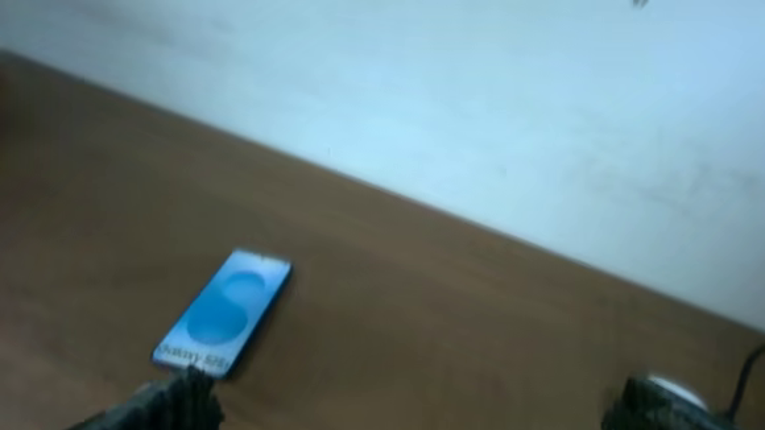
The phone at <206, 338> lies ahead of the gripper tips, along the gripper axis, by 26.3 cm.
Measured against the claw, the phone at <206, 338> lies left.
